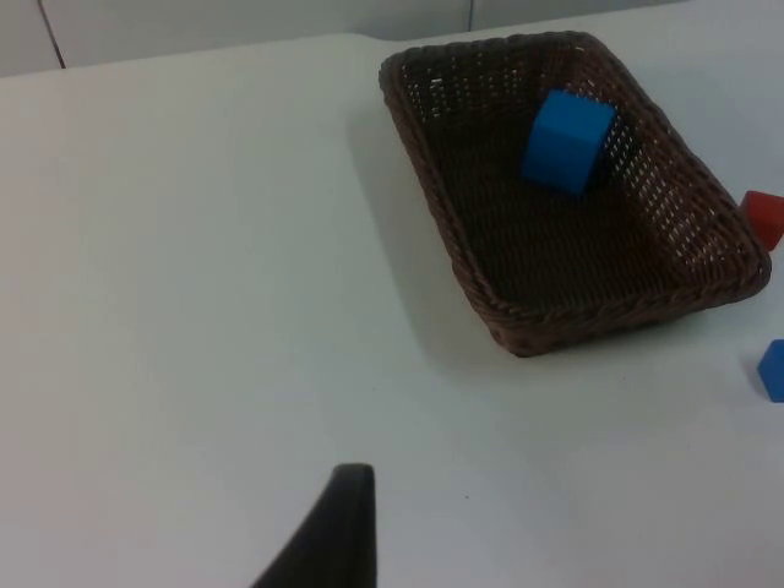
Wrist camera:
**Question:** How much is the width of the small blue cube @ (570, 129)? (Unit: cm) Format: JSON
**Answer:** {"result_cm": 5.1}

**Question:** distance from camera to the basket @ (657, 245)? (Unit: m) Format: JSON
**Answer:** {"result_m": 0.541}

